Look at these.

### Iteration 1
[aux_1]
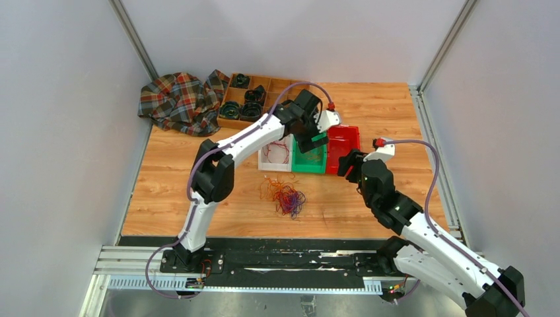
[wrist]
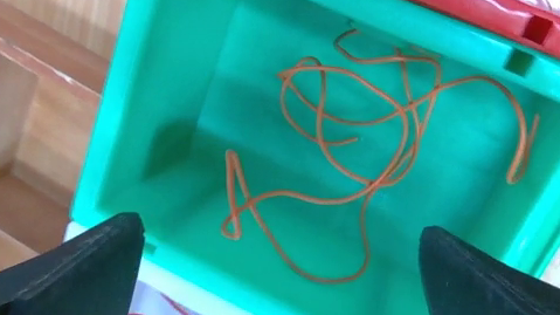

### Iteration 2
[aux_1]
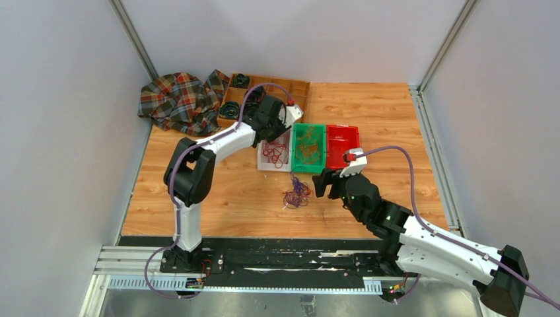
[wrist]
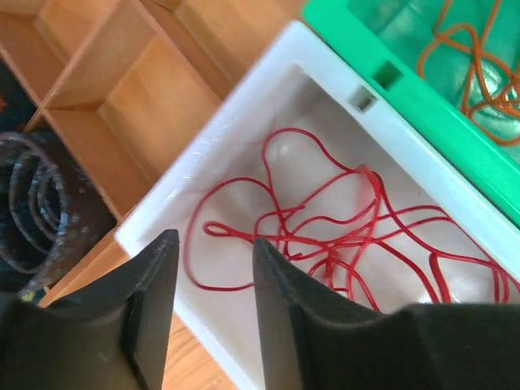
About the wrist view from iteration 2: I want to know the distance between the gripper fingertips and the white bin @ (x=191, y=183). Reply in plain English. The gap between the jaw tips and the white bin @ (x=191, y=183) is about 2.7 cm.
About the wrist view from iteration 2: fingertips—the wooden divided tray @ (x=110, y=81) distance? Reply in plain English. Straight-line range from the fingertips to the wooden divided tray @ (x=110, y=81): 13.8 cm.
